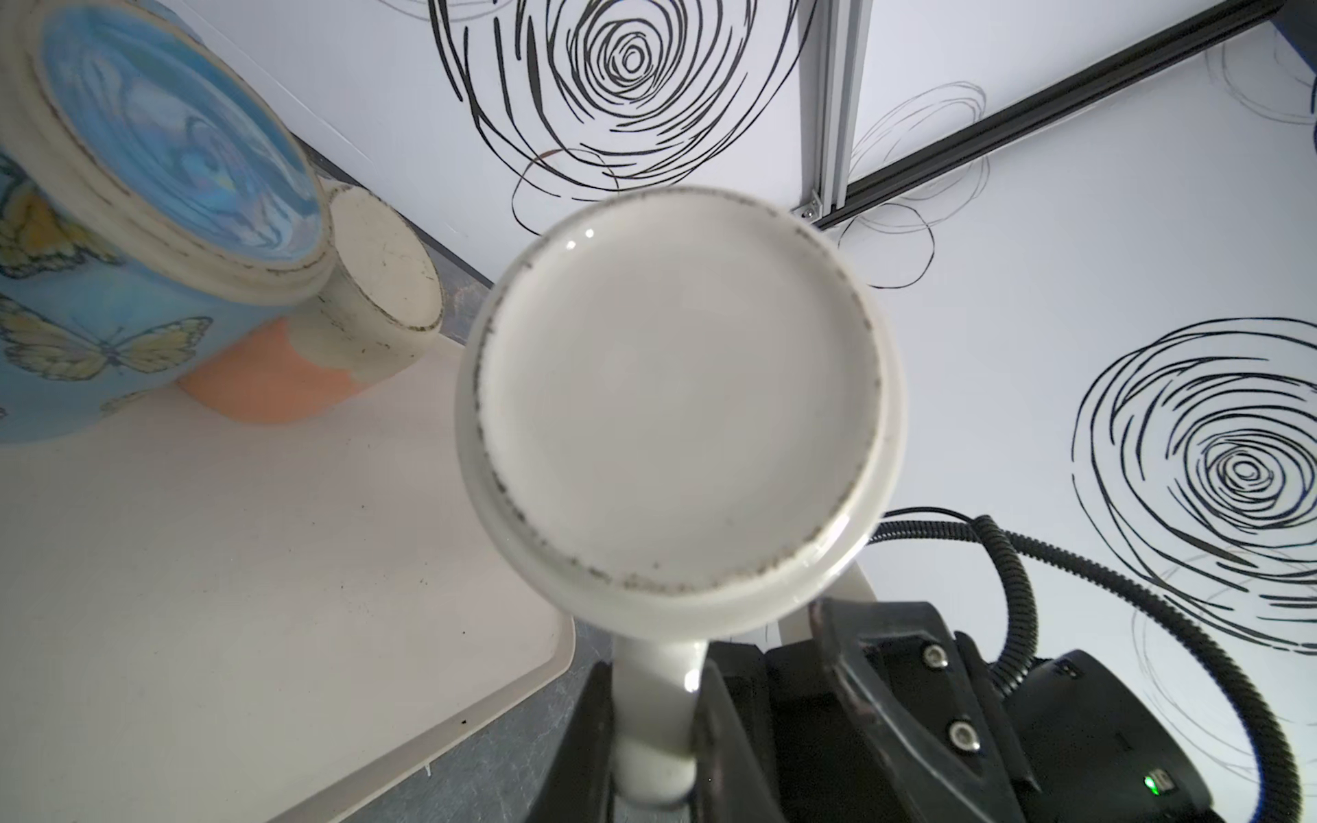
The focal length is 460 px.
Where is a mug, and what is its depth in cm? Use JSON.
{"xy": [354, 335], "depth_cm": 20.0}
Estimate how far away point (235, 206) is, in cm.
13.2
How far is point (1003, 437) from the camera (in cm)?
54.4
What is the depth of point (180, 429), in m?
0.199
